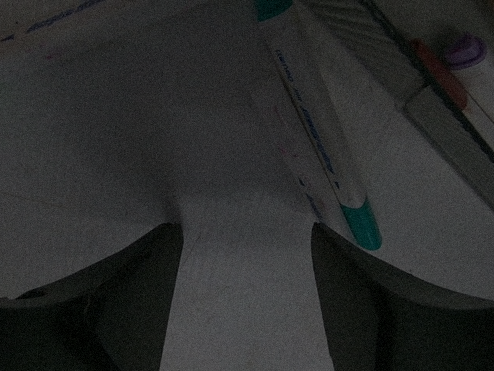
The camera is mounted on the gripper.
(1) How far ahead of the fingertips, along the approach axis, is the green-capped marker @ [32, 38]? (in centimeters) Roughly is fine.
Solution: 2
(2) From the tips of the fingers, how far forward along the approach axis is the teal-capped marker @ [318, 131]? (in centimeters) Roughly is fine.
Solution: 2
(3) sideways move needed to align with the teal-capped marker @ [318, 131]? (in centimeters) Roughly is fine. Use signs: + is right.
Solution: +3
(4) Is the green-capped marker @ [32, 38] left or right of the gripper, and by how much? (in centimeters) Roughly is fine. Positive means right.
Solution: -6
